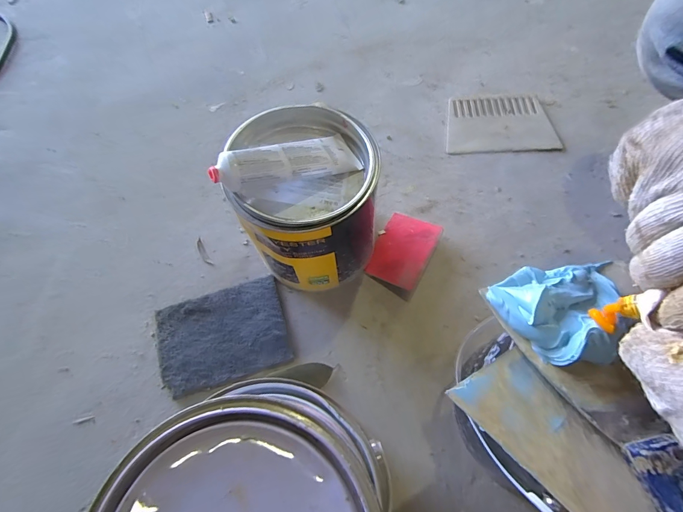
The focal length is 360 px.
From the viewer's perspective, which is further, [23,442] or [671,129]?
[23,442]

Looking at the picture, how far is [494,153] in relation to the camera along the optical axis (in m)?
0.532

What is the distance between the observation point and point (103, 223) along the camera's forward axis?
0.507 m

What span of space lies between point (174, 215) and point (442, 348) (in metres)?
0.402

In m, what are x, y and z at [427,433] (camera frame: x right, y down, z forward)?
(0.091, 0.187, 0.377)

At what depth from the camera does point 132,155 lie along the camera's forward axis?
557mm

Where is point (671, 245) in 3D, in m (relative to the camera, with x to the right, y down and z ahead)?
(0.163, -0.005, 0.177)

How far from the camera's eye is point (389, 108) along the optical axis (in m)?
0.576

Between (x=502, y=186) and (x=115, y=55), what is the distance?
703 millimetres

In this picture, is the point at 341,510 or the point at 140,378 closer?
the point at 341,510

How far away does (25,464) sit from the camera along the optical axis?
38.1 cm

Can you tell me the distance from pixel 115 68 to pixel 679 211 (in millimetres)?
785

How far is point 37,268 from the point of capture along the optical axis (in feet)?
1.564

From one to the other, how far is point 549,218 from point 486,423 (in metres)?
0.347

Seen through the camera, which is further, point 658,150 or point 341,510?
point 658,150

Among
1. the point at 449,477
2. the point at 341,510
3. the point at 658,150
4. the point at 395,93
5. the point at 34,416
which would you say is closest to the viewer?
the point at 341,510

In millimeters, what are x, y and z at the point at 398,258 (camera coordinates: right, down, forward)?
(72, 3, 452)

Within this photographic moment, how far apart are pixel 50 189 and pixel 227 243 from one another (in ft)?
0.975

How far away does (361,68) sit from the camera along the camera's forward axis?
0.621 meters

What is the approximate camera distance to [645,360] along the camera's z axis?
0.582 feet

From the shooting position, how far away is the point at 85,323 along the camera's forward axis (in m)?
0.443

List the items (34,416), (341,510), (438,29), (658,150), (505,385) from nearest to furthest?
(341,510) → (658,150) → (505,385) → (34,416) → (438,29)

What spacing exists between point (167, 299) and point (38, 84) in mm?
513
